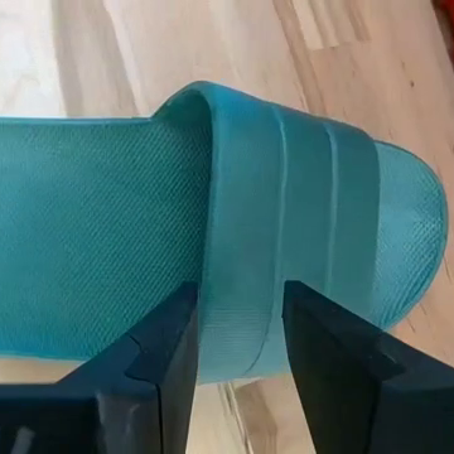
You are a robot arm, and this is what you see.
forward gripper travel left to the wide strap @ x=283, y=238: 20 mm
required lateral move for the wide strap @ x=283, y=238: right
